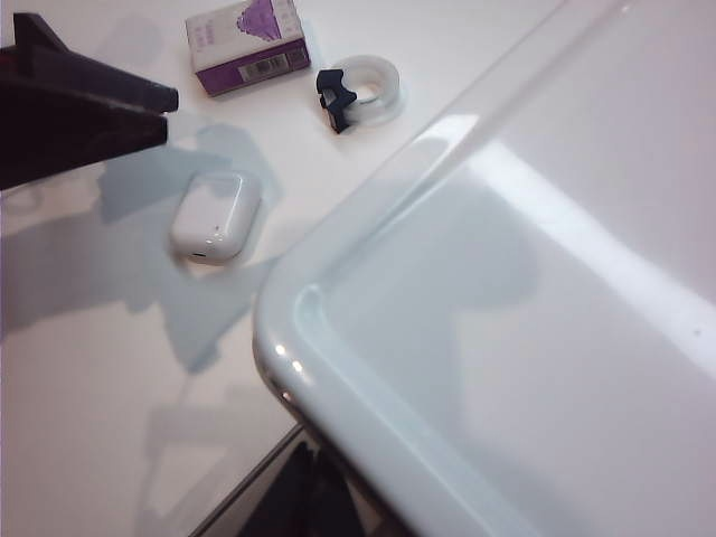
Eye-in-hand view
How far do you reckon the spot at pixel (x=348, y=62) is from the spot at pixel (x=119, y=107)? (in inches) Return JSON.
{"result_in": 6.5}

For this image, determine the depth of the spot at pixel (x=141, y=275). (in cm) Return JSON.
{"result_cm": 29.0}

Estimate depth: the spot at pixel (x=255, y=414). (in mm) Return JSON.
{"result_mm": 243}

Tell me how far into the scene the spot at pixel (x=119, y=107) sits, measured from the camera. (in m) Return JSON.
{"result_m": 0.202}

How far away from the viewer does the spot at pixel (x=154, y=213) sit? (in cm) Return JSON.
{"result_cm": 30.9}

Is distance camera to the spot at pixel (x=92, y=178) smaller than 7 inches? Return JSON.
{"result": false}

